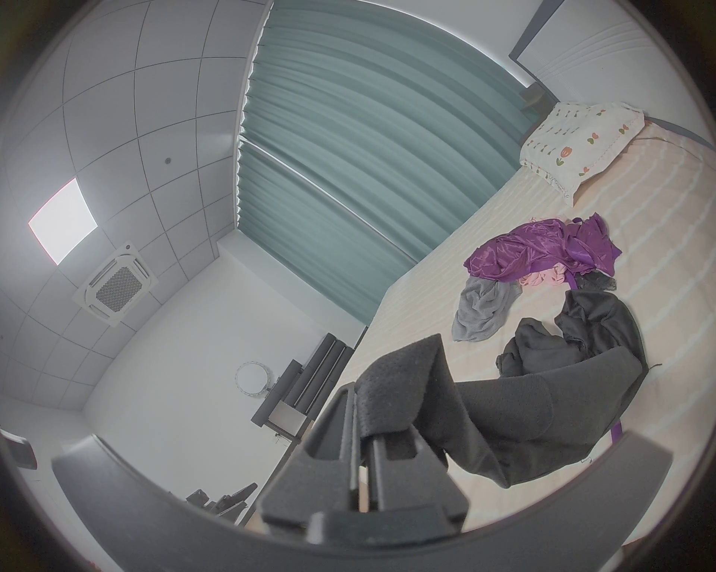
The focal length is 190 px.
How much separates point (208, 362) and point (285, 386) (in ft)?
4.020

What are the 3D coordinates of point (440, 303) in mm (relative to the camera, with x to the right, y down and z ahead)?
(370, 77, 817)

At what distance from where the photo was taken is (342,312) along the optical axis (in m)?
3.133

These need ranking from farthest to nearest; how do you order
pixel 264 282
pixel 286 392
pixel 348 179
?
pixel 264 282, pixel 286 392, pixel 348 179

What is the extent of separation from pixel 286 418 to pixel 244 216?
3.122m

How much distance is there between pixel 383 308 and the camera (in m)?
1.599

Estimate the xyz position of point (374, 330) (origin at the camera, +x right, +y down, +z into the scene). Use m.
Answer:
(0.128, 0.327, 1.414)

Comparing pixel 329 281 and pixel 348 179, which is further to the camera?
pixel 329 281

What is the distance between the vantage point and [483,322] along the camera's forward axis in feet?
1.476

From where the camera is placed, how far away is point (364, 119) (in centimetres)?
123.0

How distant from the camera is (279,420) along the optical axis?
7.381 ft

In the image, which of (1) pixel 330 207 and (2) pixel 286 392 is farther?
(2) pixel 286 392

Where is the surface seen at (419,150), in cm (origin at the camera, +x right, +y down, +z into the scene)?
(47.1, -103.4, 124.2)

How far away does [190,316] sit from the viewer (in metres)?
2.395

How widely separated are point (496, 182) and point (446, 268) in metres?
0.877

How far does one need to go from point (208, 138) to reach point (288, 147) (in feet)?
3.107

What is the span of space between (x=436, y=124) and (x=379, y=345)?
156.9 cm

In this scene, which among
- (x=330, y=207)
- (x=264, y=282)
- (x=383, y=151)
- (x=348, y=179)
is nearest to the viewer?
(x=383, y=151)

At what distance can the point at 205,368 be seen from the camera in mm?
2205

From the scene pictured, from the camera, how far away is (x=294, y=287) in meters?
2.995

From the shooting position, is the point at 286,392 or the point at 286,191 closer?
the point at 286,191

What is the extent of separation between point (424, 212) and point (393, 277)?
86.4 cm

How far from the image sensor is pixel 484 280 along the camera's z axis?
1.545 ft
